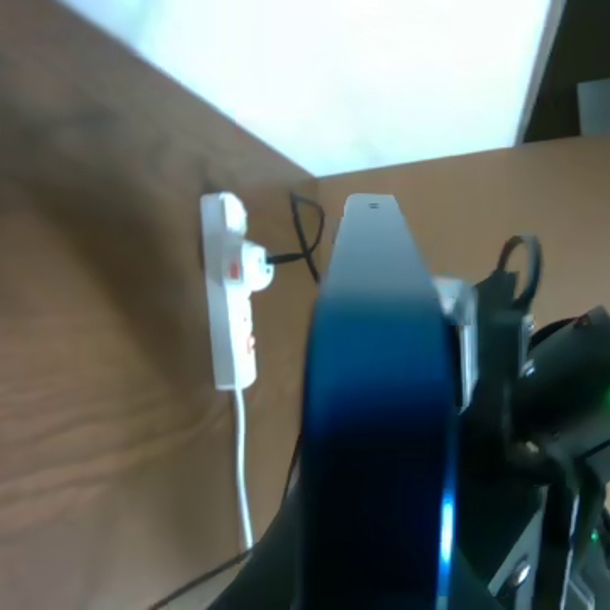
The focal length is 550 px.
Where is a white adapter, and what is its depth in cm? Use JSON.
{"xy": [236, 260], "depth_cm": 55.1}
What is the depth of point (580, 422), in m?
0.246
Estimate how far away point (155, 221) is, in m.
0.488
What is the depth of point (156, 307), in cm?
47.9
